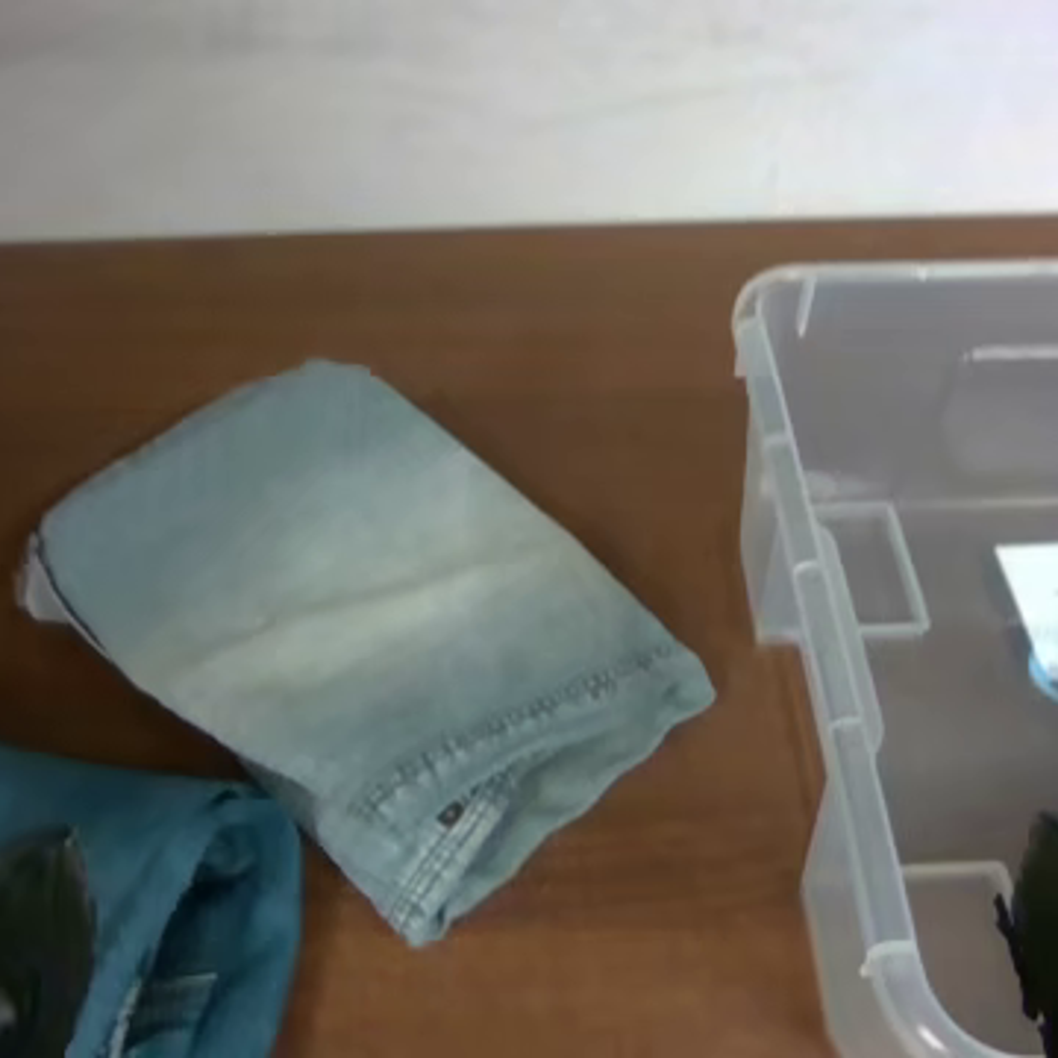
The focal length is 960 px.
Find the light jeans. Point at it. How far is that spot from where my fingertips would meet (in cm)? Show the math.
Where the fingertips would meet: at (551, 870), depth ≈ 9.5 cm
Light jeans: at (301, 562), depth ≈ 39.6 cm
Ahead = object depth - fingertip depth = 39.6 - 9.5 = 30.1 cm
Right of the fingertips ≈ -10.7 cm
Down from the fingertips ≈ -2.1 cm
Total distance = √(ahead² + right² + down²) = √(30.1² + (-10.7)² + (-2.1)²) = 32.0 cm
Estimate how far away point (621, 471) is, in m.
0.48
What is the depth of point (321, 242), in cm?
60.5
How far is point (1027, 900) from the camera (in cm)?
9.4
